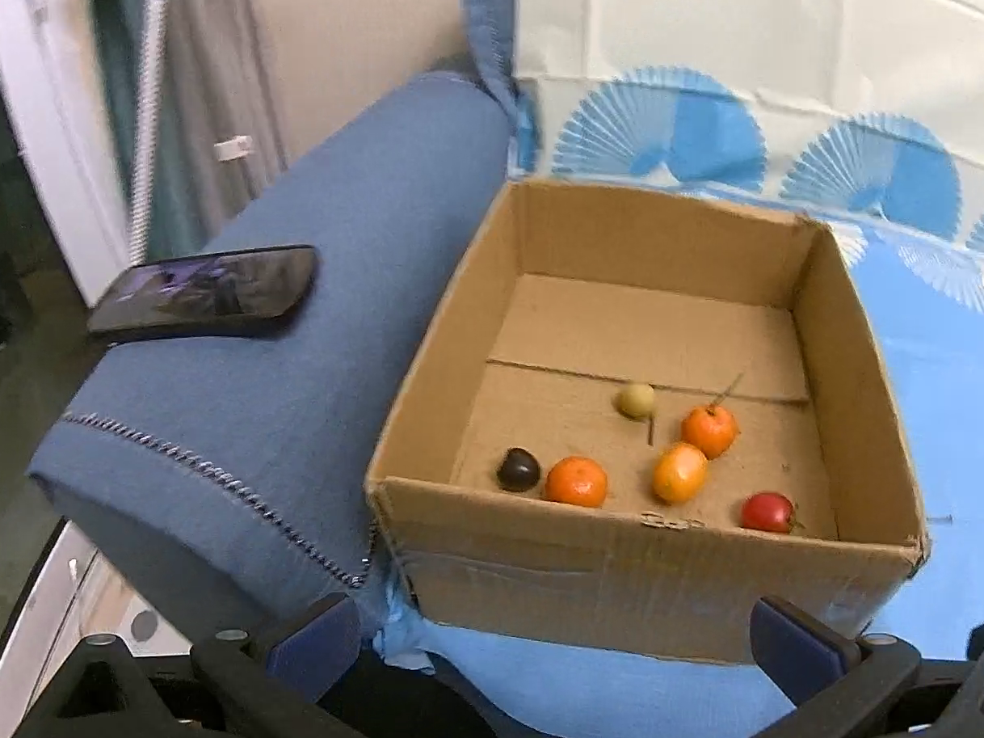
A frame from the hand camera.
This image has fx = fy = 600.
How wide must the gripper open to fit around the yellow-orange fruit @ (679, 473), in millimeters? That'd be about 35 mm.
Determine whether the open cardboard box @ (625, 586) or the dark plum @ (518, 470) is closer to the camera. Looks like the open cardboard box.
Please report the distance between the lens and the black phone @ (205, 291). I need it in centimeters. 30.9 cm from the camera.
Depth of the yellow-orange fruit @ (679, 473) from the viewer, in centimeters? It's about 37.7 cm away.
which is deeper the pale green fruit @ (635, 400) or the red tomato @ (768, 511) The pale green fruit, I'd say.
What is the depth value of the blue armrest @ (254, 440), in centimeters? Maybe 27.7 cm.
